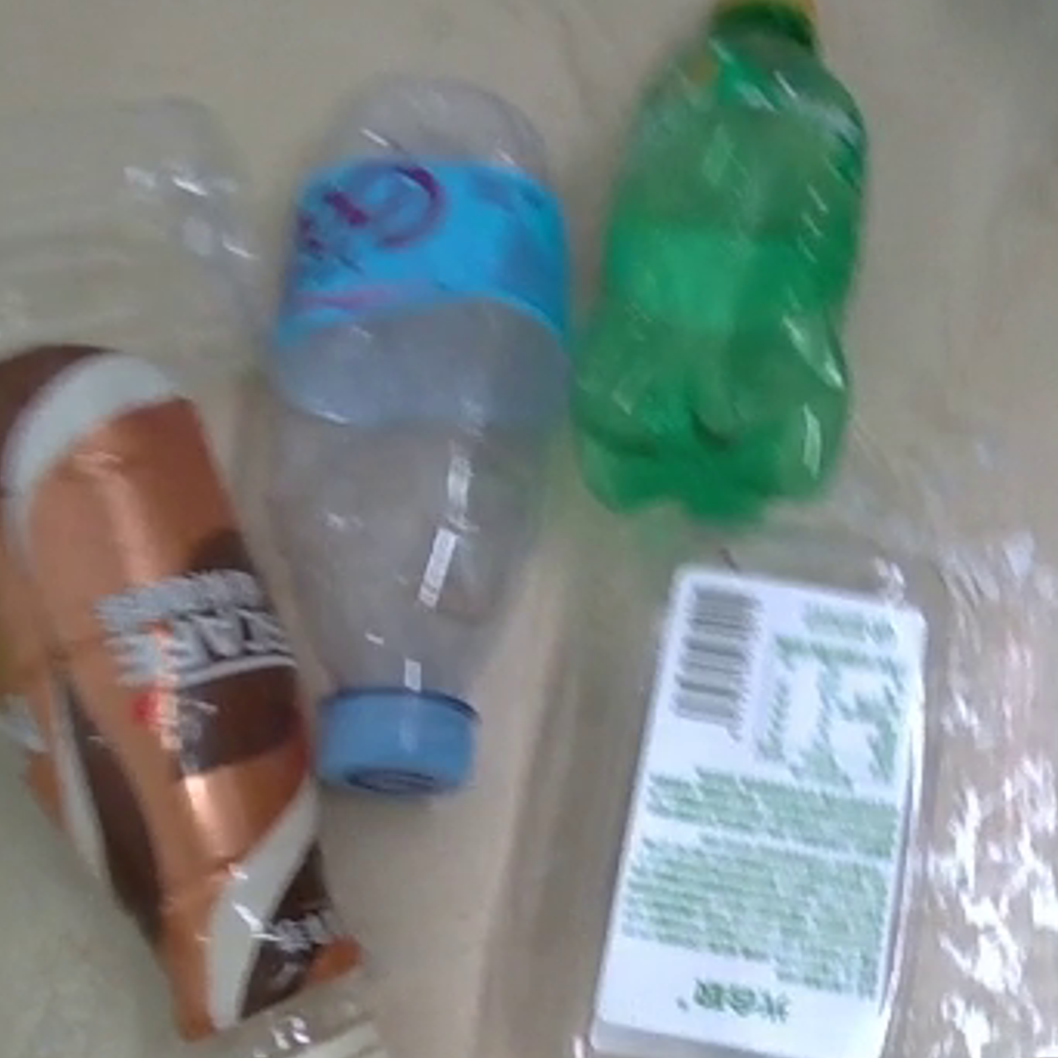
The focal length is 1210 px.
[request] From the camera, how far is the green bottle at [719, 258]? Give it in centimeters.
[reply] 26 centimeters.
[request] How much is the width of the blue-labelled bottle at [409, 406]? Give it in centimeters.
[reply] 7 centimeters
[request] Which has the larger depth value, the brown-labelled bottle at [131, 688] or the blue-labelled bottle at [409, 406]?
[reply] The blue-labelled bottle is further away.
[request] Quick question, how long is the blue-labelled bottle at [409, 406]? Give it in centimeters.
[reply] I'd guess 16 centimeters.
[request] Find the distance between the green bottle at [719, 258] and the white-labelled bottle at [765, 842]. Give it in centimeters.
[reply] That's roughly 13 centimeters.
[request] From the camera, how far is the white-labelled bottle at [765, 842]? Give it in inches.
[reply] It's 9 inches away.
